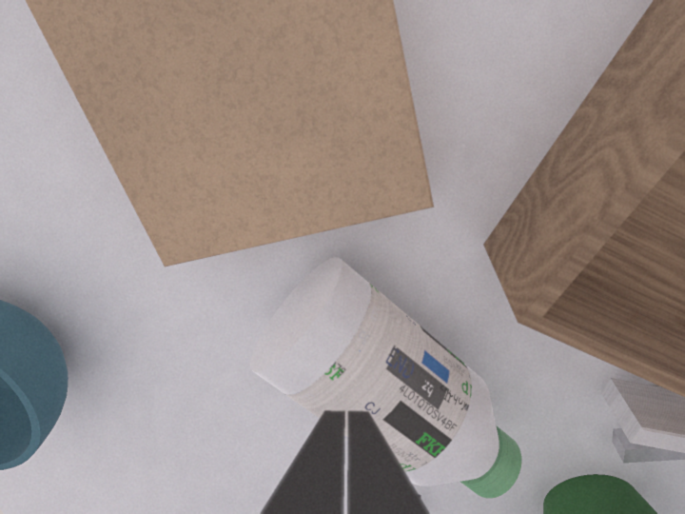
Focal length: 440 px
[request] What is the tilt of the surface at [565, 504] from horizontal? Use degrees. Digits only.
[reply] 76
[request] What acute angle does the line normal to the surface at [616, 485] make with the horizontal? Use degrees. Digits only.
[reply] 16
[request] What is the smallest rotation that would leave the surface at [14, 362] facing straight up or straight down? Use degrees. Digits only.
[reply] 88
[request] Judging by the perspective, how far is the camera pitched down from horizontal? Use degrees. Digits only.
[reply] 62
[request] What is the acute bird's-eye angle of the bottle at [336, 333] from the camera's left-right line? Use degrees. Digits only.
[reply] 42
